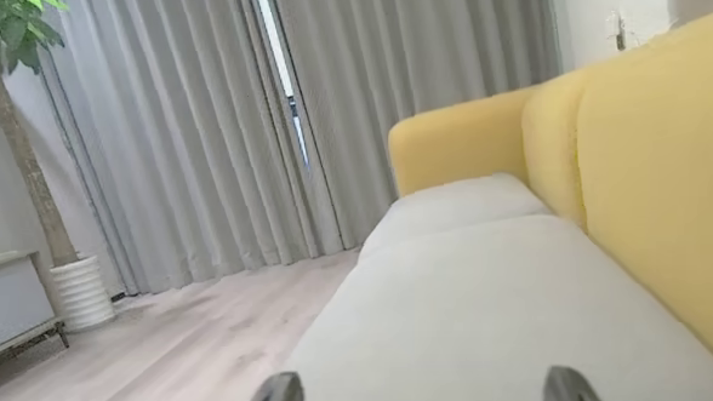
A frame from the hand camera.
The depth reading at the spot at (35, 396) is 7 feet.
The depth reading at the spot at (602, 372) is 2 feet.
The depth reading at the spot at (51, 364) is 9 feet.
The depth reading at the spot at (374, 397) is 2 feet.
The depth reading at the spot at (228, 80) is 12 feet.
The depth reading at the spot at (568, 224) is 4 feet.
